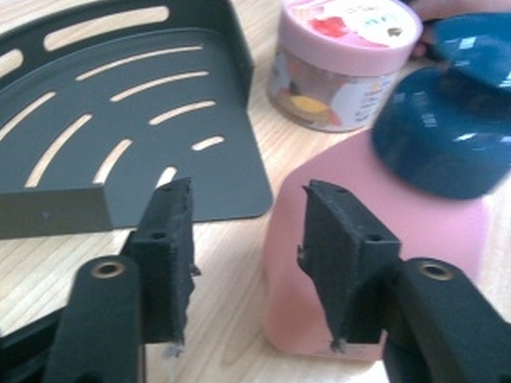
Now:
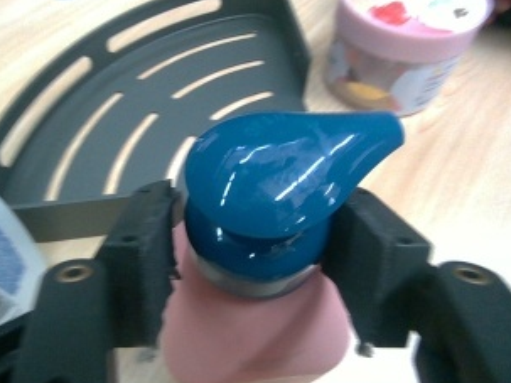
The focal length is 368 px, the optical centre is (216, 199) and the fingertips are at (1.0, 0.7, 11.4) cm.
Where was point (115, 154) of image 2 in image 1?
[41, 152]
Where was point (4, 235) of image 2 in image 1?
out of view
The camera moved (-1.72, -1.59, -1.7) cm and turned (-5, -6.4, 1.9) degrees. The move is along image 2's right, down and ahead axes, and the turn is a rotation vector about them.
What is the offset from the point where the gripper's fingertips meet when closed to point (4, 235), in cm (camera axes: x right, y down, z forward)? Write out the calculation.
Match in image 1: out of view, so can't triangulate
Depth ≈ 17.0 cm
Right of the camera = (x - centre x) · depth / focal length = (4 - 216) · 17.0 / 368 = -9.8 cm
Down from the camera = (y - centre y) · depth / focal length = (235 - 199) · 17.0 / 368 = 1.7 cm
From the fingertips = (right, down, depth) - fingertips = (-9.8, 1.7, 17.0) - (1.0, 0.7, 11.4) = (-10.8, 1.0, 5.6) cm
Between the fingers? no
